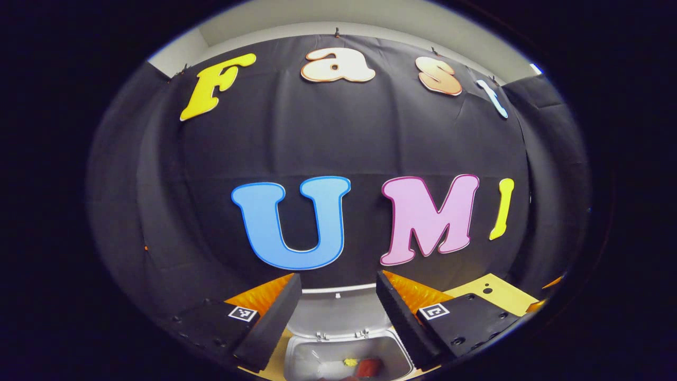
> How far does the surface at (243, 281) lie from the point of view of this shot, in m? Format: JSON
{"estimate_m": 0.482}
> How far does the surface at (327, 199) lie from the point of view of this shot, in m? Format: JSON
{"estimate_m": 0.432}
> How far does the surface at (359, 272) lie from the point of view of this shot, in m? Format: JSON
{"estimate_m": 0.495}
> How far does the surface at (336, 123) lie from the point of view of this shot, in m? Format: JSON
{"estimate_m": 0.410}
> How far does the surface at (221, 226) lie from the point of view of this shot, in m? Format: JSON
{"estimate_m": 0.430}
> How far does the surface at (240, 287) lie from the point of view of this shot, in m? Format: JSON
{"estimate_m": 0.488}
